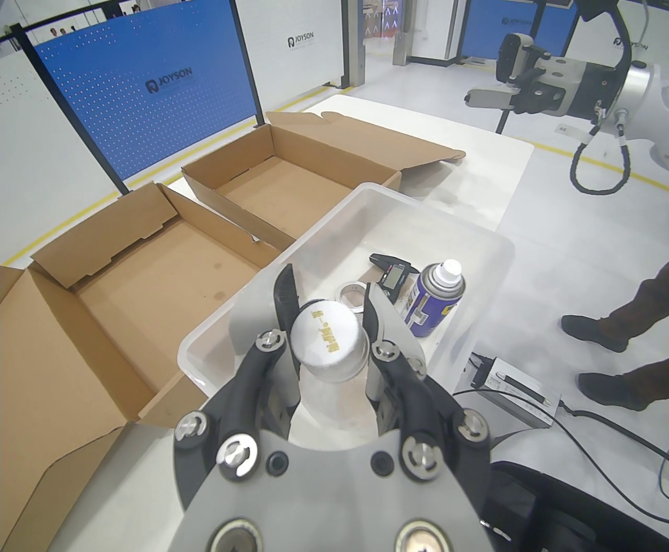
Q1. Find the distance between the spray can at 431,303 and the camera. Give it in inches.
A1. 9.3 inches

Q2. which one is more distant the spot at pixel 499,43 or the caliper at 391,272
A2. the spot at pixel 499,43

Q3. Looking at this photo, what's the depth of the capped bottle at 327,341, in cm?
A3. 11.1 centimeters

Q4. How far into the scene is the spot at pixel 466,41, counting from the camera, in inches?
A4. 130.4 inches

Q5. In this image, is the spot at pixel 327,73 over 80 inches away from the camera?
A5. yep

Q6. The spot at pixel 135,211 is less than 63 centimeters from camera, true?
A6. yep

